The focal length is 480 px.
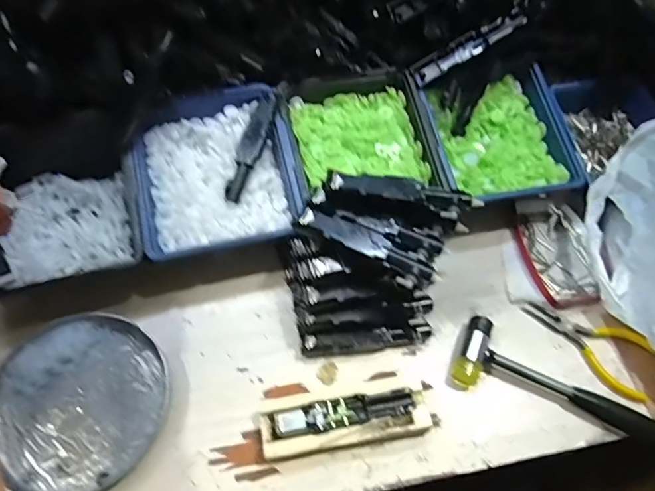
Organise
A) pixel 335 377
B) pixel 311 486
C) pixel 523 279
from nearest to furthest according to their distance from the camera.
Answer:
pixel 311 486 → pixel 335 377 → pixel 523 279

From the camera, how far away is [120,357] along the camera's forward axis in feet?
1.40

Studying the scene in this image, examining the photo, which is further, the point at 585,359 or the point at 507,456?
the point at 585,359

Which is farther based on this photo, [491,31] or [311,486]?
[491,31]

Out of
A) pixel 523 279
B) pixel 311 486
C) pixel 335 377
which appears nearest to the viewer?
pixel 311 486

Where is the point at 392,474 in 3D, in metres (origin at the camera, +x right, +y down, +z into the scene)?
(0.054, 0.190, 0.396)

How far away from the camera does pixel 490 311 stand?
467mm

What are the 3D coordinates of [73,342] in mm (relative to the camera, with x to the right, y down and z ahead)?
(-226, 86, 424)

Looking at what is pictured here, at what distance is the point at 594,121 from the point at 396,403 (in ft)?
1.33

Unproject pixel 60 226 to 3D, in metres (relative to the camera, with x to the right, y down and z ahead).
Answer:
(-0.263, -0.019, 0.470)

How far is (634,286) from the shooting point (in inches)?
17.72

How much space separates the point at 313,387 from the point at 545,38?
45.1cm

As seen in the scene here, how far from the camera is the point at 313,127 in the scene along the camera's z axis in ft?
1.65

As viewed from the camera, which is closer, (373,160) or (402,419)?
(402,419)

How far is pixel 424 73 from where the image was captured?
506mm

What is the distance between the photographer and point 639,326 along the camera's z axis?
1.421 feet

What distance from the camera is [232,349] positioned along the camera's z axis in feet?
1.43

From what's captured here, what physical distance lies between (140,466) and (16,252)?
22.8 cm

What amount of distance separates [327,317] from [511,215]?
237mm

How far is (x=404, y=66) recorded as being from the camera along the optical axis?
506 mm

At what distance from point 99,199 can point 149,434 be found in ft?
0.77

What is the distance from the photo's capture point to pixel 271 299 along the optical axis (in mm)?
459

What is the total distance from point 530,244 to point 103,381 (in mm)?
439
